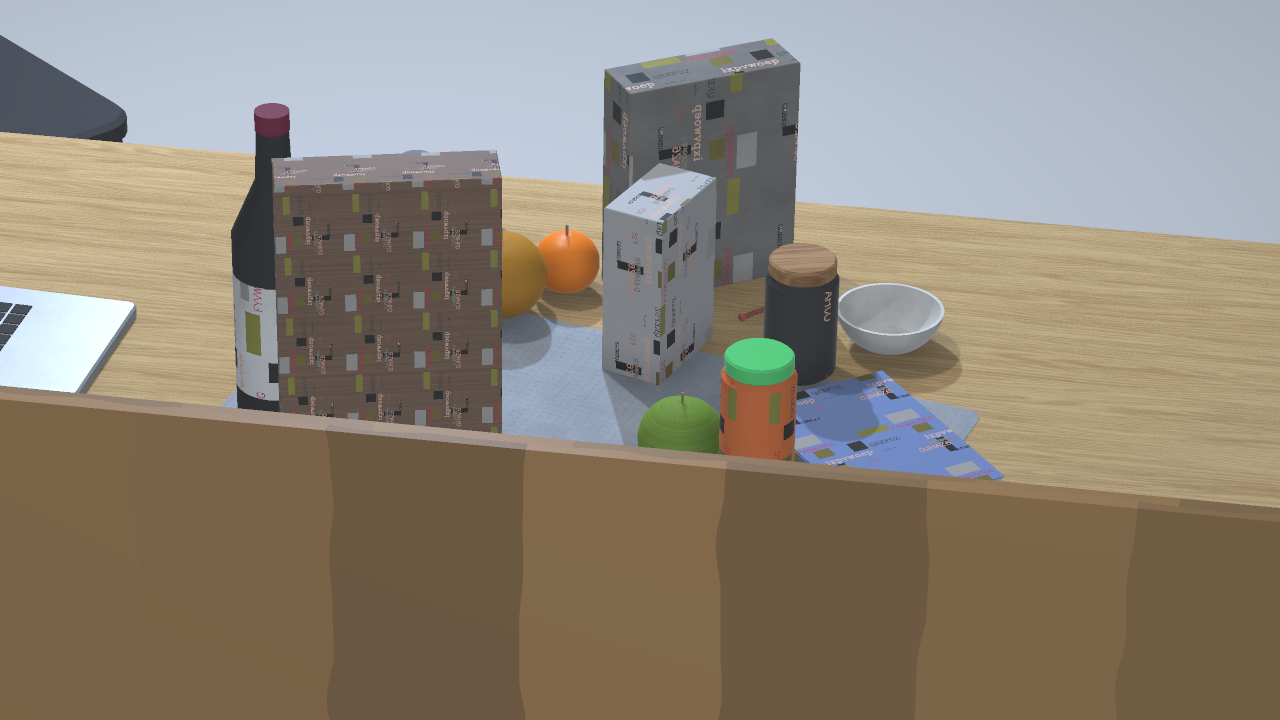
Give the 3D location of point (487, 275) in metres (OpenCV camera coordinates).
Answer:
(-0.127, -0.070, 3.462)

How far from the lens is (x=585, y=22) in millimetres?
5910

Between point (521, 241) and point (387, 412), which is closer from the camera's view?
point (387, 412)

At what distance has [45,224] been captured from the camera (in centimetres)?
397.8

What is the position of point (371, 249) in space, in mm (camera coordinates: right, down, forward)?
(-221, -91, 3438)

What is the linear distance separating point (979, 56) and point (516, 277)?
215.9 cm

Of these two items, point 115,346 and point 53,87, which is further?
point 53,87

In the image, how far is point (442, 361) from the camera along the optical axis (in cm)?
349.8

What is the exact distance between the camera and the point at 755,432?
3.476 metres

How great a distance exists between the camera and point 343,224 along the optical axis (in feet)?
11.232

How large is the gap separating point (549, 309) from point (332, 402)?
39.3 cm

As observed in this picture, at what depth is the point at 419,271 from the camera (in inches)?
135.95

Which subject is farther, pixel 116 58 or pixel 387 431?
pixel 116 58

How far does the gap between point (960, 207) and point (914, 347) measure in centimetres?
168.8

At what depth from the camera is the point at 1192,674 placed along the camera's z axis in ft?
10.260

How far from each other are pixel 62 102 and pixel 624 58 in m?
1.346

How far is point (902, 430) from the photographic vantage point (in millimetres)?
3629

